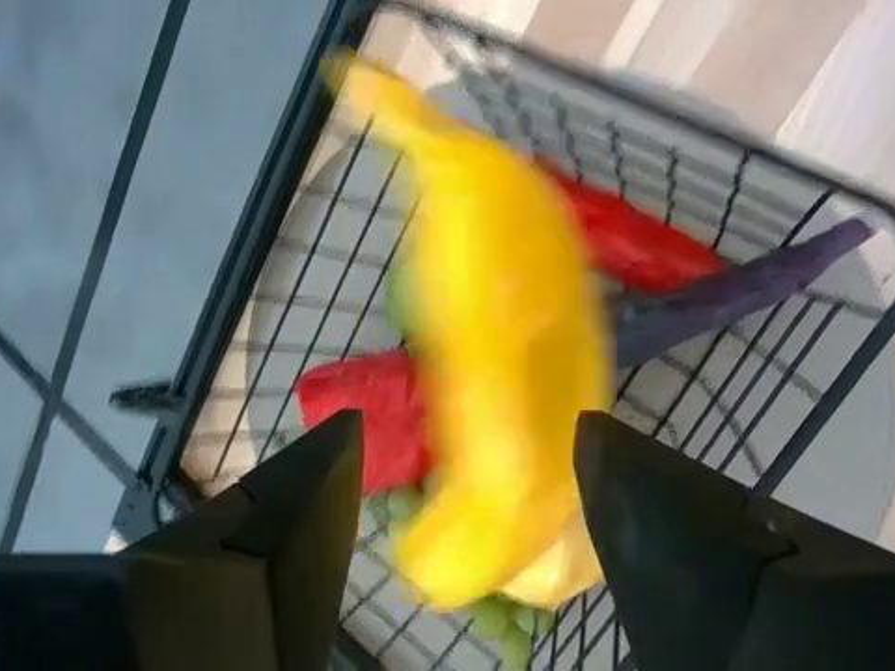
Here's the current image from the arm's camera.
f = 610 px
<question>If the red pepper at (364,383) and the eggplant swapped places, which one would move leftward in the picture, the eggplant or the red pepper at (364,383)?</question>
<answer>the eggplant</answer>
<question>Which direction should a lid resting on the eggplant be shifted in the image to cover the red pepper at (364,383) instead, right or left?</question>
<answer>left</answer>
